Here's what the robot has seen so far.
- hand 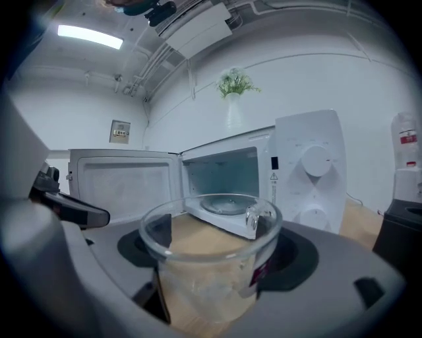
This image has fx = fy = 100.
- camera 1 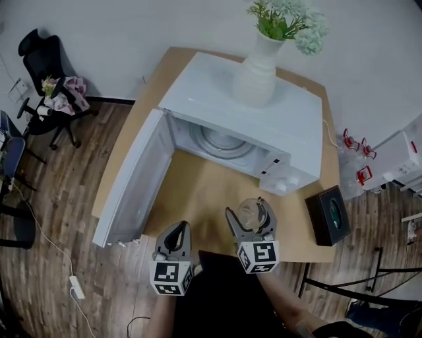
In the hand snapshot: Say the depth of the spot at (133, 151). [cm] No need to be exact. 25 cm.
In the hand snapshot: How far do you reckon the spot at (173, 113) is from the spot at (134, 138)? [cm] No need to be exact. 137 cm.
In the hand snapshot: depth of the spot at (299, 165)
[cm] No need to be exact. 11 cm.
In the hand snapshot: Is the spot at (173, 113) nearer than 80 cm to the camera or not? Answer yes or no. No.
